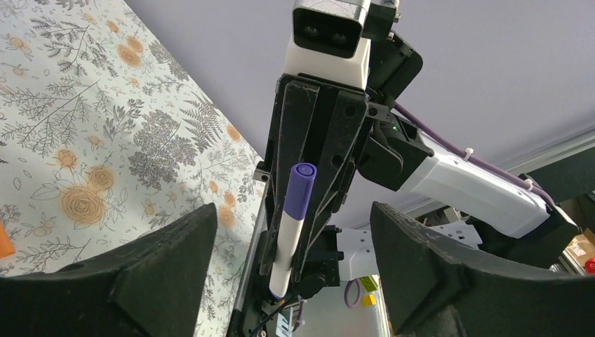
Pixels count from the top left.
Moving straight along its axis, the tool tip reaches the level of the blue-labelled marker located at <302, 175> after 9 millimeters.
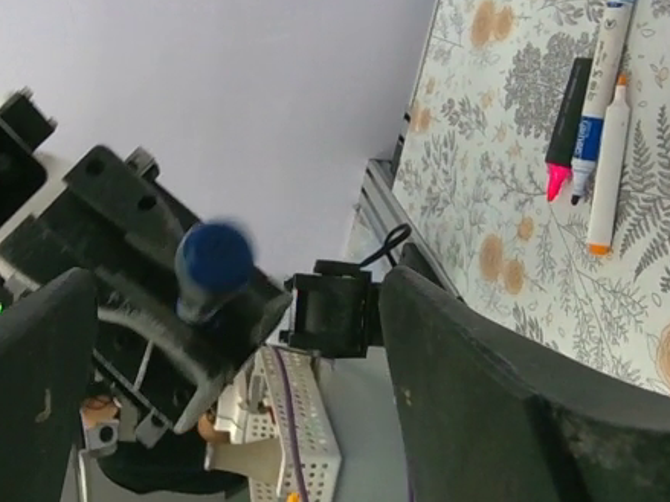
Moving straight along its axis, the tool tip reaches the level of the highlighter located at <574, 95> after 251 millimeters.
